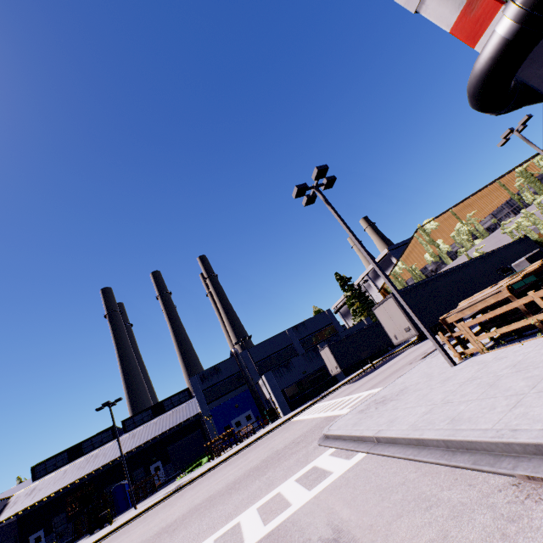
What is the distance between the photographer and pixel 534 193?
69.9ft

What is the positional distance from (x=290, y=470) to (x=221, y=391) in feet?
99.2

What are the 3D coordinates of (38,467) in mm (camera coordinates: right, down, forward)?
(-33187, 27867, 38688)

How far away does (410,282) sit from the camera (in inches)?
1377

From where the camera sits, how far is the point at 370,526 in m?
4.57

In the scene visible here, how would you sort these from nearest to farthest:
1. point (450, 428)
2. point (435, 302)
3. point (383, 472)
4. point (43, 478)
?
point (450, 428), point (383, 472), point (435, 302), point (43, 478)

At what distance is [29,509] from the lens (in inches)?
1348

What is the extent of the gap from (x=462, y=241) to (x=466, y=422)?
1071 inches

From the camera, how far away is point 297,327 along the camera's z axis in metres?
44.4

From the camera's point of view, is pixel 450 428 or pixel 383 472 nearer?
pixel 450 428

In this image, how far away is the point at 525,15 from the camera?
5.91 metres

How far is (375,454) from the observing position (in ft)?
23.7

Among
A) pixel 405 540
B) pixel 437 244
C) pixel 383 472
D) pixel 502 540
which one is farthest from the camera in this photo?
pixel 437 244

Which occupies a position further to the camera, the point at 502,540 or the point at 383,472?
the point at 383,472

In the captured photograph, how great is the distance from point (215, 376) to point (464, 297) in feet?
106

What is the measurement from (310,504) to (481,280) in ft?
62.9

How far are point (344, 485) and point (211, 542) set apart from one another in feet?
15.1

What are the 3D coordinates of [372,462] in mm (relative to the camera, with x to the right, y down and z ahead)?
(2550, 4853, 6887)

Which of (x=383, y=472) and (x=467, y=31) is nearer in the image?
(x=383, y=472)

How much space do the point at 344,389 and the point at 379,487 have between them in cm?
2077

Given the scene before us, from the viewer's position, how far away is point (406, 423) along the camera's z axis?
7.24 meters

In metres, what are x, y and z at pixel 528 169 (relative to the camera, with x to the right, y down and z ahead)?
(19.88, -7.92, 21.03)

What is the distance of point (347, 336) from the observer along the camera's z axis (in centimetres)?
2820
